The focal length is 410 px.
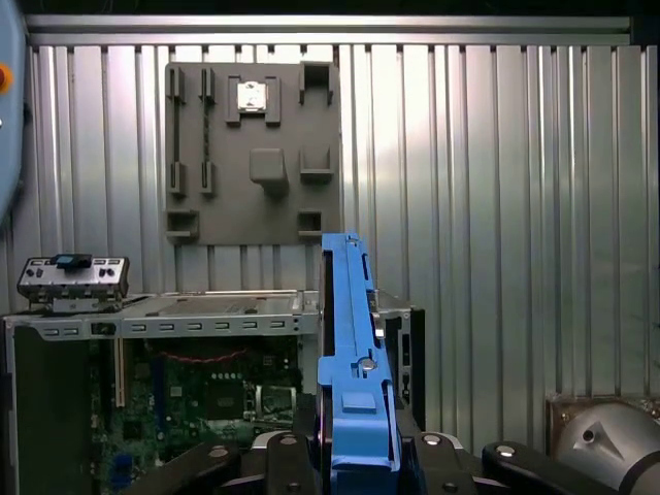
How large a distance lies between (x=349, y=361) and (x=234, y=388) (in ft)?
1.253

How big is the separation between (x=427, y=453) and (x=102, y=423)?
0.494 metres

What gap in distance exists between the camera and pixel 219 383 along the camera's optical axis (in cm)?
48.0

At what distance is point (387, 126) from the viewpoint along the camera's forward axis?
1.660ft

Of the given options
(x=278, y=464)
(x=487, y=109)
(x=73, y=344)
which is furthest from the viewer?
(x=487, y=109)

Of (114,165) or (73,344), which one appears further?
(114,165)

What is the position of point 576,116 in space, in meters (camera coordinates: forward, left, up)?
(0.520, -0.318, 0.176)

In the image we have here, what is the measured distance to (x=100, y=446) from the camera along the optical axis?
0.474 m

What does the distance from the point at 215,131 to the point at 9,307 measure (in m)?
0.324

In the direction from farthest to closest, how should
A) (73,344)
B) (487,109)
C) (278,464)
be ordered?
(487,109) > (73,344) > (278,464)

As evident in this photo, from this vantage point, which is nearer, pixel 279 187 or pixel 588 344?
pixel 279 187

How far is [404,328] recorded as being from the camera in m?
0.340

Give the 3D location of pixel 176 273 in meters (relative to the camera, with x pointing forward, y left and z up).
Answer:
(0.496, 0.187, -0.025)

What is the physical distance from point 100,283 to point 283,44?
13.65 inches

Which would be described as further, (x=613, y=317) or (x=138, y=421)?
(x=613, y=317)

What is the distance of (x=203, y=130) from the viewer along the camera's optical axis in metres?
0.477

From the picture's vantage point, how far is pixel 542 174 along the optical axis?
0.518m

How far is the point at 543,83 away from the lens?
1.694ft

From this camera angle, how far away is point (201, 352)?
480mm

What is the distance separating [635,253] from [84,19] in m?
0.751

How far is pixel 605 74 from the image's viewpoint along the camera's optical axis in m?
0.521

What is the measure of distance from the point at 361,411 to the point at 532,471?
4.5 cm

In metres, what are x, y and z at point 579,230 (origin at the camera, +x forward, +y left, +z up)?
(0.523, -0.322, 0.029)
